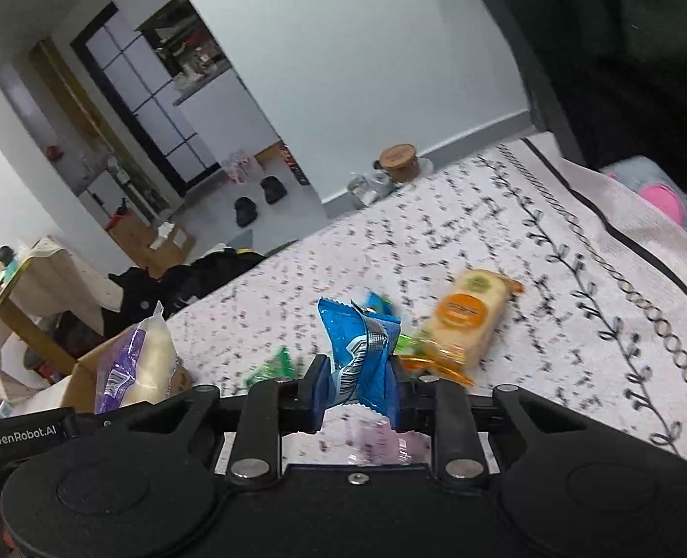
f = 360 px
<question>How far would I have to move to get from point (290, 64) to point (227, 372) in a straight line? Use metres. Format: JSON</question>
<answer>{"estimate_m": 1.107}</answer>
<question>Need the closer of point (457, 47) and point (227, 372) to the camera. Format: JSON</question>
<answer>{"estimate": "point (227, 372)"}</answer>
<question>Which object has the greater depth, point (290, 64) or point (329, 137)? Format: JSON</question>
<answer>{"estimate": "point (329, 137)"}</answer>
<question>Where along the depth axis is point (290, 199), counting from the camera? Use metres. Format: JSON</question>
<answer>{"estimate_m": 1.828}</answer>
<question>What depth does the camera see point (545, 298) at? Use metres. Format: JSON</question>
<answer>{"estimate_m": 0.230}</answer>
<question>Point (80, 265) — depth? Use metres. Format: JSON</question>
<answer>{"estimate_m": 0.944}</answer>
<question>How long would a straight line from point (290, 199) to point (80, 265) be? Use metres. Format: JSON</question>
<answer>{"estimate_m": 1.111}</answer>
